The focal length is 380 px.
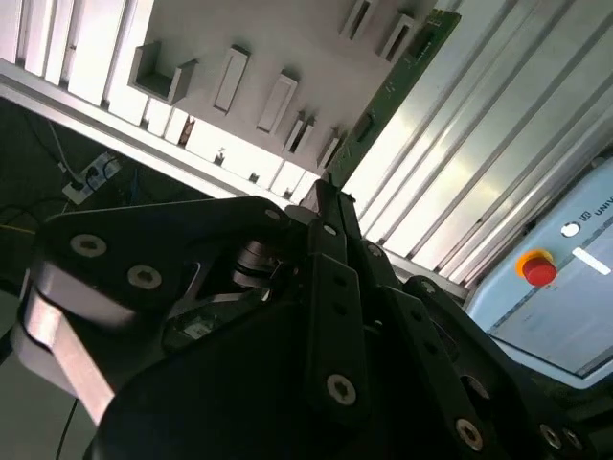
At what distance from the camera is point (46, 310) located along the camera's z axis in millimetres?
72

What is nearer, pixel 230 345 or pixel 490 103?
pixel 230 345

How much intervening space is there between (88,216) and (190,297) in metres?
0.032

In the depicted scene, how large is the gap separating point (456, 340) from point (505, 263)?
342 millimetres

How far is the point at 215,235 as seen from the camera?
0.318 ft

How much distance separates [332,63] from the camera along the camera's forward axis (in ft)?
1.083

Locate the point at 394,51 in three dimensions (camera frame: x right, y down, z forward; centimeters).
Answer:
(7.2, -14.2, 30.4)

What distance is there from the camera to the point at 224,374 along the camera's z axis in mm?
66

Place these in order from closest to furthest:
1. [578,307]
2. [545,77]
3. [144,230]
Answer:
1. [144,230]
2. [545,77]
3. [578,307]

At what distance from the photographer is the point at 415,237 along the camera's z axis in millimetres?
427

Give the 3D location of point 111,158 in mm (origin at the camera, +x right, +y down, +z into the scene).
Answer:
(-645, -228, 1257)

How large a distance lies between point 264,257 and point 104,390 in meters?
0.058

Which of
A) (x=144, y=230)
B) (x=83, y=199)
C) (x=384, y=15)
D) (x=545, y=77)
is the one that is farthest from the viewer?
(x=83, y=199)

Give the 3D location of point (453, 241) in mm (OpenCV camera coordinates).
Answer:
(168, 17, 428)

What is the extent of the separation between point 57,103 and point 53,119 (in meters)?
0.017

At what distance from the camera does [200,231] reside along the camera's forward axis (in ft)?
0.311

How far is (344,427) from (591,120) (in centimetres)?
41.4

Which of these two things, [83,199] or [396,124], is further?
[83,199]

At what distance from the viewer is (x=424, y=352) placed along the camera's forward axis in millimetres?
83

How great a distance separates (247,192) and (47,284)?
1.121ft

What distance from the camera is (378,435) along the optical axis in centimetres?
6.9

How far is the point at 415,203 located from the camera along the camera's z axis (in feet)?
1.330

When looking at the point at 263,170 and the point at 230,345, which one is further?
the point at 263,170
